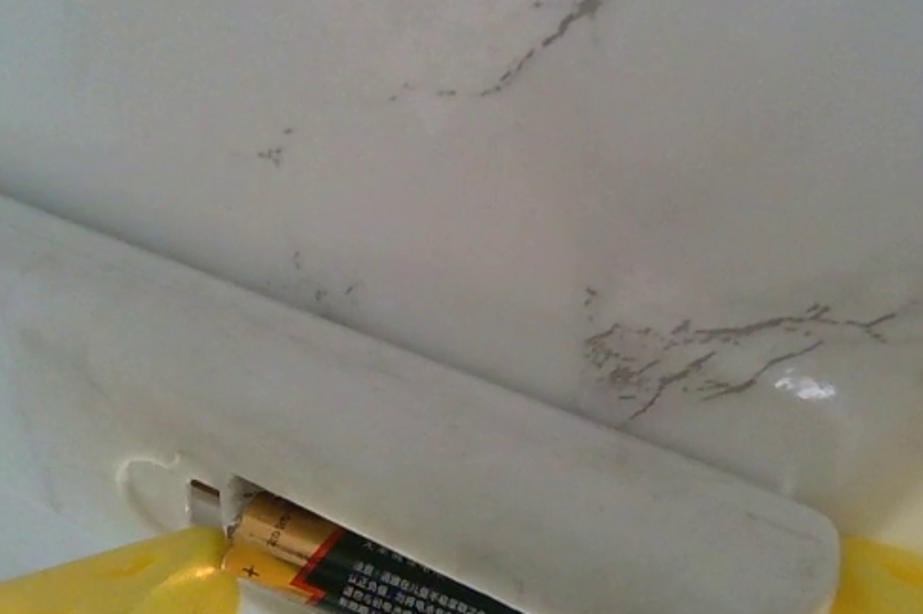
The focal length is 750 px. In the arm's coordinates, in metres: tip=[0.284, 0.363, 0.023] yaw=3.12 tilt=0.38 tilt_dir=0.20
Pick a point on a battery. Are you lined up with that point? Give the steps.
Battery: at (411, 597)
Where the gripper would land: (518, 572)
Gap right in the picture: about -0.010 m
Gap up in the picture: about 0.001 m
Picture right, in the arm's axes = (cos(yaw), sin(yaw)) = (cos(3.12), sin(3.12)) = (-1.000, 0.022)
Picture up, in the arm's axes = (-sin(yaw), cos(yaw)) = (-0.022, -1.000)
Move = gap right * picture right + gap up * picture up = -0.010 * (-1.000, 0.022) + 0.001 * (-0.022, -1.000) = (0.010, -0.001) m
Target = tip + move = (0.284, 0.363) + (0.010, -0.001) = (0.294, 0.362) m
Distance to move = sqrt(0.010^2 + (-0.001)^2) = 0.010 m
Lined up (within 0.02 m)? 0.010 < 0.02, so yes
